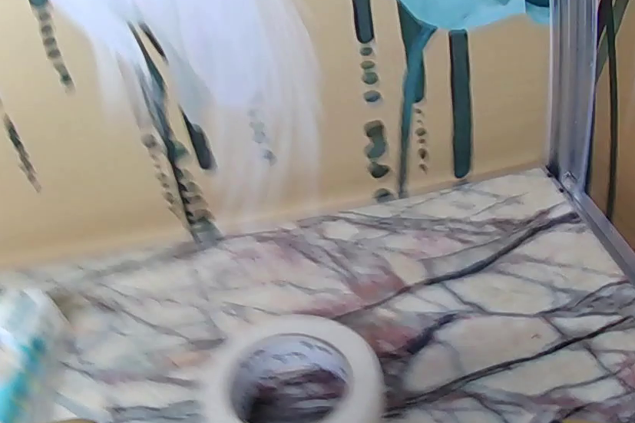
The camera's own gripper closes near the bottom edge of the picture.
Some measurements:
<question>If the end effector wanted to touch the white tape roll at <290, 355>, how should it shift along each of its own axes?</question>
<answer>left by 3.0 centimeters / down by 19.3 centimeters / forward by 18.8 centimeters</answer>
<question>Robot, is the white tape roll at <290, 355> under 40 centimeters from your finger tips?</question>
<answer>yes</answer>
